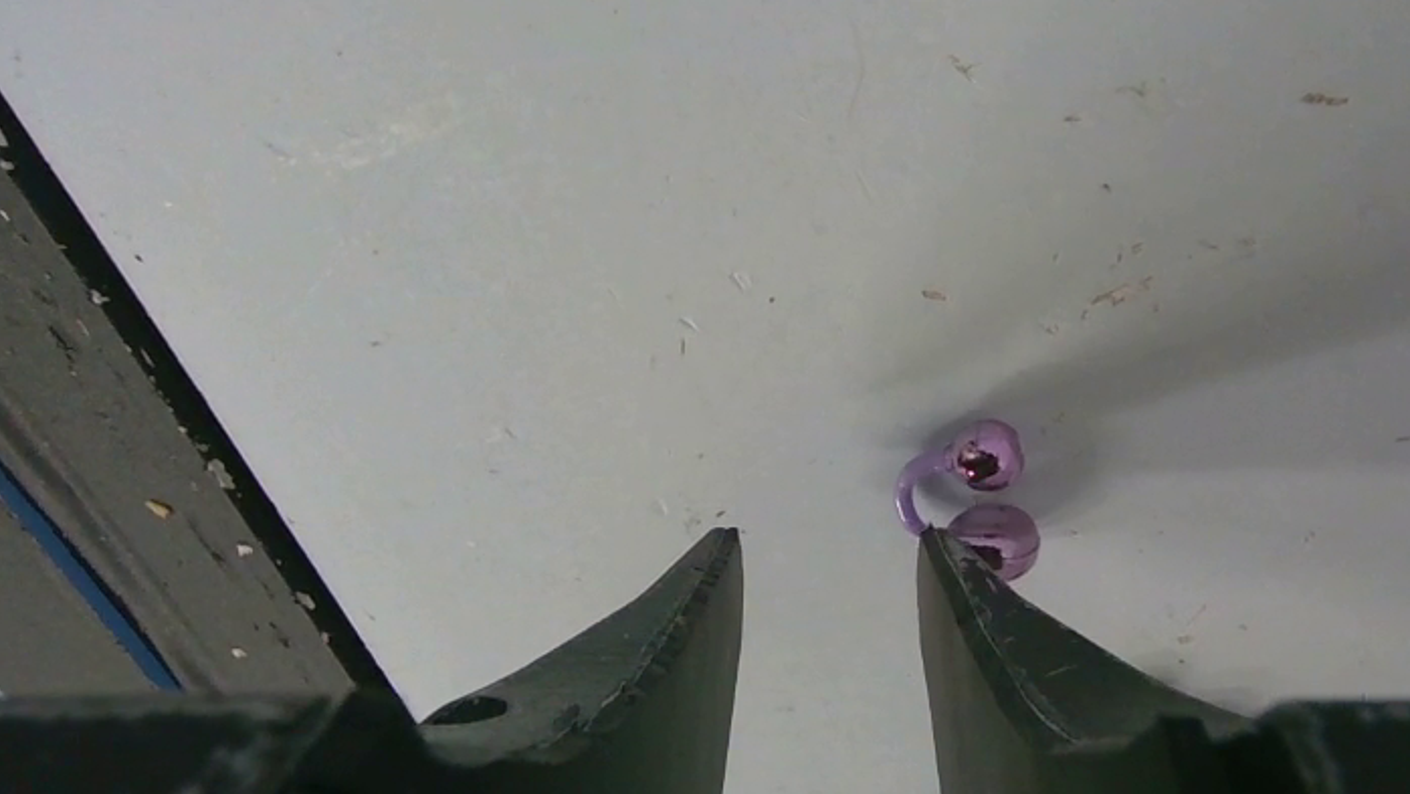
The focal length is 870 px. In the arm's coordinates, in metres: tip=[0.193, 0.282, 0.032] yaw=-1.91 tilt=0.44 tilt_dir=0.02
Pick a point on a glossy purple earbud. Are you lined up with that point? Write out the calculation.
Glossy purple earbud: at (982, 457)
Going straight down, the gripper lands at: (847, 484)
Offset right in the picture ≈ 0.025 m
Offset up in the picture ≈ 0.010 m
Picture right, in the arm's axes = (cos(yaw), sin(yaw)) = (cos(-1.91), sin(-1.91)) = (-0.333, -0.943)
Picture up, in the arm's axes = (-sin(yaw), cos(yaw)) = (0.943, -0.333)
Move = offset right × picture right + offset up × picture up = 0.025 × (-0.333, -0.943) + 0.010 × (0.943, -0.333) = (0.001, -0.027) m
Target = tip + move = (0.193, 0.282) + (0.001, -0.027) = (0.194, 0.255) m
Length of the move = √(0.001² + (-0.027)²) = 0.027 m
Lined up (within 0.02 m)? 0.027 ≥ 0.02, so no
